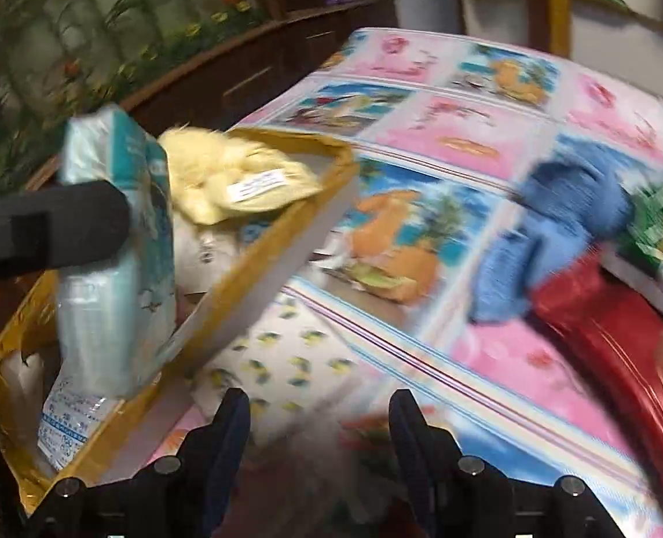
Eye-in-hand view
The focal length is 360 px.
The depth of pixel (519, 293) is 16.2 cm.
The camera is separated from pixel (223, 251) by 20.4 cm.
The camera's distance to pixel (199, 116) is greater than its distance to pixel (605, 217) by 85.2 cm.
